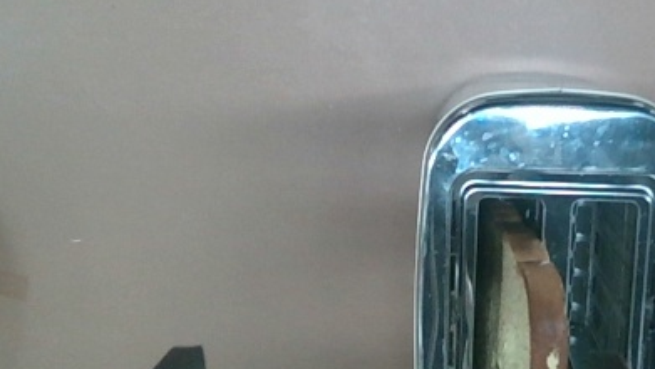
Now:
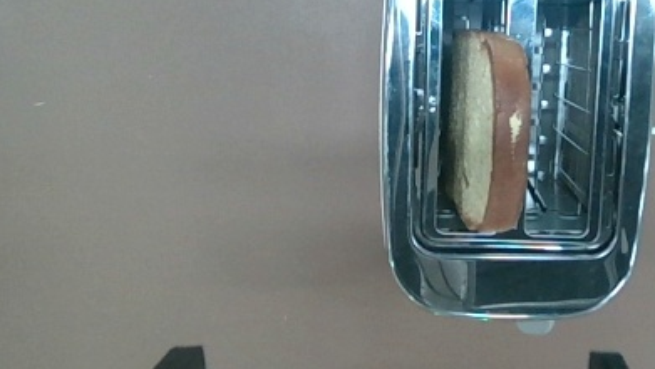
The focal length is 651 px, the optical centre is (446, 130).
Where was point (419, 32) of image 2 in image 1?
[454, 238]
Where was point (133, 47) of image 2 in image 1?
[168, 188]
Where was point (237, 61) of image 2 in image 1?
[269, 201]
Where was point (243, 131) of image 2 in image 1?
[275, 270]
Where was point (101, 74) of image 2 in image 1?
[136, 213]
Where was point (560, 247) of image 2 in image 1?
out of view
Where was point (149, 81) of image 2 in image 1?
[183, 220]
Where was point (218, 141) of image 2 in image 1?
[250, 279]
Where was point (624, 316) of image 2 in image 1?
out of view
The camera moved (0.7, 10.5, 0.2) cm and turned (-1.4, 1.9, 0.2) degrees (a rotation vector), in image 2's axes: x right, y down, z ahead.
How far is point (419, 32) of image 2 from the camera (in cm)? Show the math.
In image 1: (454, 238)
Lens distortion: small
Corrected for the turn = (454, 238) rotated by (1.4, -1.9, -0.2) degrees = (433, 222)
Parallax in y = 222 - 32 = 190 px
Pixels from centre = 222 - 130 = 92 px
Depth = (focal length × move down - pixels from centre × move ahead) / parallax = (651 × 10.5 - 92 × 0.2) / 190 = (6835.5 - 18.4) / 190 = 6817.1 / 190 = 35.9 cm
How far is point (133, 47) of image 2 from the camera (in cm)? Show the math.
In image 1: (168, 188)
Lens distortion: small
Corrected for the turn = (168, 188) rotated by (1.4, -1.9, -0.2) degrees = (143, 174)
Parallax in y = 174 - 47 = 127 px
Pixels from centre = 174 - 130 = 44 px
Depth = (focal length × move down - pixels from centre × move ahead) / parallax = (651 × 10.5 - 44 × 0.2) / 127 = (6835.5 - 8.8) / 127 = 6826.7 / 127 = 53.8 cm
